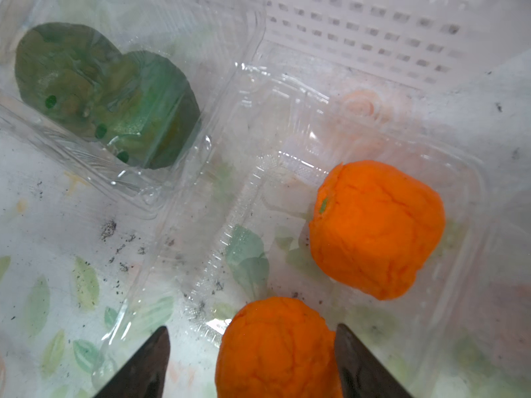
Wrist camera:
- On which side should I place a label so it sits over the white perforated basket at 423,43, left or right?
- right
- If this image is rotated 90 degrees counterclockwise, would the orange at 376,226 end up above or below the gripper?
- above
